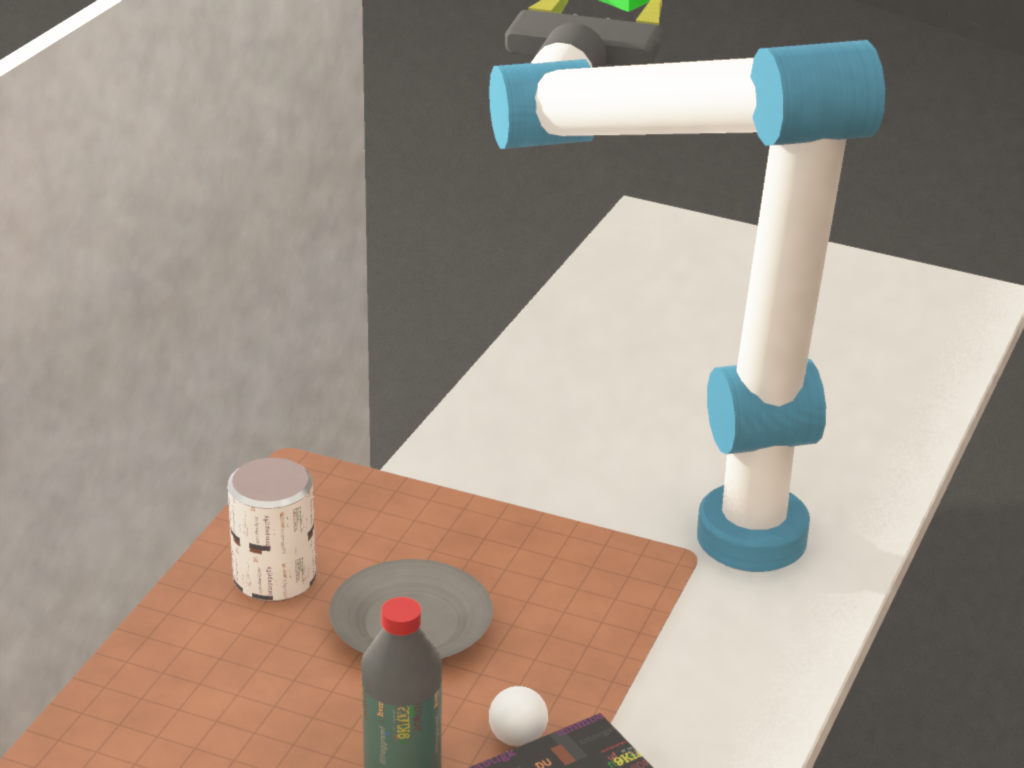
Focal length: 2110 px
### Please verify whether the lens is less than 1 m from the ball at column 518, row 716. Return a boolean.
False

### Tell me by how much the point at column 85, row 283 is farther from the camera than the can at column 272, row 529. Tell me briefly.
The gap is 0.33 m.

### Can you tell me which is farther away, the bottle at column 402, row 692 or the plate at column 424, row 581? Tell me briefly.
My answer is the plate.

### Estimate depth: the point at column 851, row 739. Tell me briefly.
2.70 m from the camera.

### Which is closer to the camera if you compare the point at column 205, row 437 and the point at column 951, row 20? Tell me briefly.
The point at column 205, row 437, it seems.

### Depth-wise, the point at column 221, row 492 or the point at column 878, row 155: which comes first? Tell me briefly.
Pretty sure it's the point at column 221, row 492.

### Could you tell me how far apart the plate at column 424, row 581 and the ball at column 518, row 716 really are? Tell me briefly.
I'd say 0.23 m.

